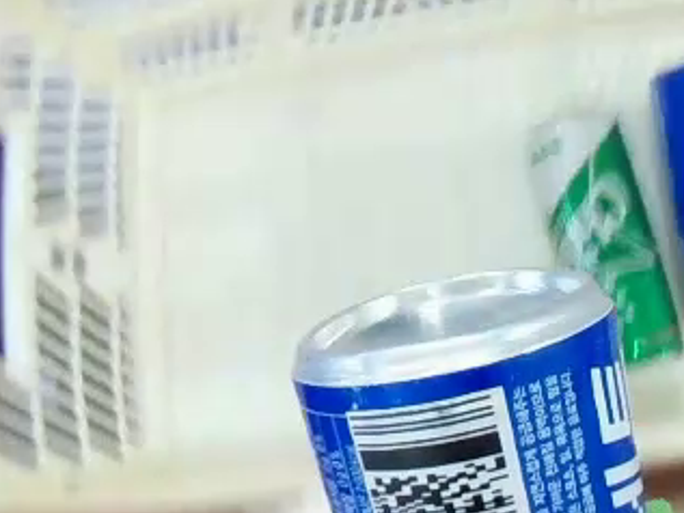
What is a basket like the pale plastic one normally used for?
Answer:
It is used for holding and carrying items.
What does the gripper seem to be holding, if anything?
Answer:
Apparently a blue can, though no fingers are visible.
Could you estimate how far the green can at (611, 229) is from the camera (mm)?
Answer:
Estimated at 360 mm.
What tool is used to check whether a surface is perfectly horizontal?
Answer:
A spirit level.
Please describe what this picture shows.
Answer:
A blue drink can with a barcode is seen up close over a pale plastic basket, with a green and silver can lying behind it.
